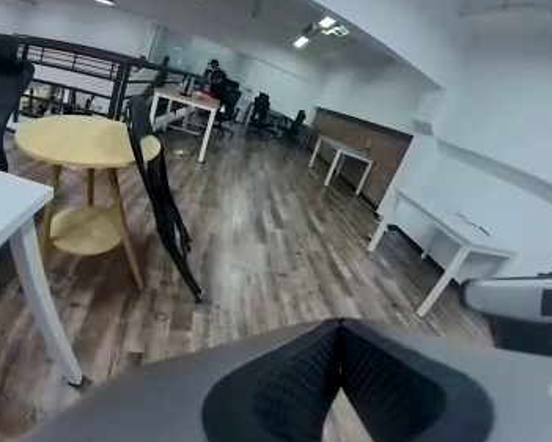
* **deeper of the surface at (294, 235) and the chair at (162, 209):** surface at (294, 235)
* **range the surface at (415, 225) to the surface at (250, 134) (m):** 4.75
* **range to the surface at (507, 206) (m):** 1.64
